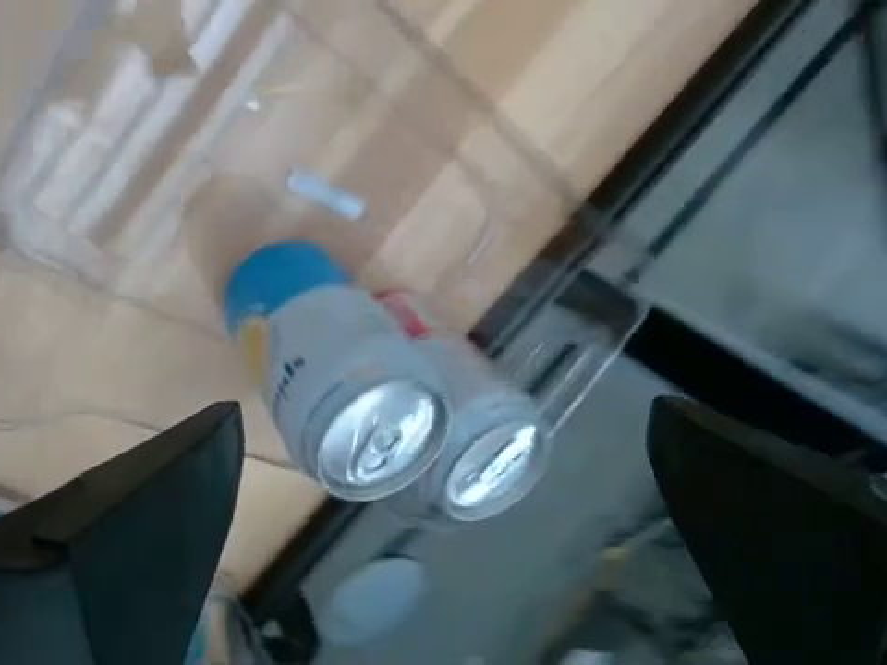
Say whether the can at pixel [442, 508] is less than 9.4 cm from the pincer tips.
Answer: No
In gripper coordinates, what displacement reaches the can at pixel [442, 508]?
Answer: Right: 1.4 cm / down: 10.1 cm / forward: 11.4 cm
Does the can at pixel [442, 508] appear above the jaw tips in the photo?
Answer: No
